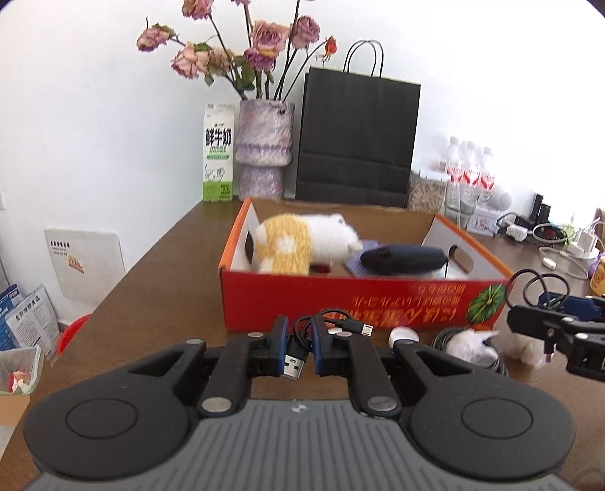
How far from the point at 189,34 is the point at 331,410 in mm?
833

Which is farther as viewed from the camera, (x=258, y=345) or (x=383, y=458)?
(x=258, y=345)

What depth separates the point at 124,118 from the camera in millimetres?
635

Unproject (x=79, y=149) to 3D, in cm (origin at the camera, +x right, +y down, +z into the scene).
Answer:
(-71.5, -33.4, 66.2)

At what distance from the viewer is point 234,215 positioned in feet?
1.87

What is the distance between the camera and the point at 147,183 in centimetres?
72.2

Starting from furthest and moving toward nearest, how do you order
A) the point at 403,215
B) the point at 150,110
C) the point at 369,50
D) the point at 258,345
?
the point at 150,110, the point at 369,50, the point at 403,215, the point at 258,345

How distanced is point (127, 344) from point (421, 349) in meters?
0.26

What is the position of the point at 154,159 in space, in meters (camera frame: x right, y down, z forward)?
(-0.412, -0.263, 0.693)

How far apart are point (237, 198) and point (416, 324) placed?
0.53 metres

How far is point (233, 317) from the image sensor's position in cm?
25.5

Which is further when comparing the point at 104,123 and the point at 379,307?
the point at 104,123

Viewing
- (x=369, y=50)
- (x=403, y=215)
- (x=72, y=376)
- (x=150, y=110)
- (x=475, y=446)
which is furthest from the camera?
(x=150, y=110)

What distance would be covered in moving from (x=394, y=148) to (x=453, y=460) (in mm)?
627

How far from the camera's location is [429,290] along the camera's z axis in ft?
0.82

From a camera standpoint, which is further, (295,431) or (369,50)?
(369,50)

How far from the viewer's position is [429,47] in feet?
1.78

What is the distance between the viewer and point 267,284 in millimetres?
237

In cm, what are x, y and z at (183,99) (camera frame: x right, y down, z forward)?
(-31.0, -40.6, 62.4)

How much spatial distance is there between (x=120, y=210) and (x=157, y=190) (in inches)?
6.41

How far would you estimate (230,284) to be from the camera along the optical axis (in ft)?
0.78

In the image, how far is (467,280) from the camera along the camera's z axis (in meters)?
0.25

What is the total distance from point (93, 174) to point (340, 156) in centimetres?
76.1
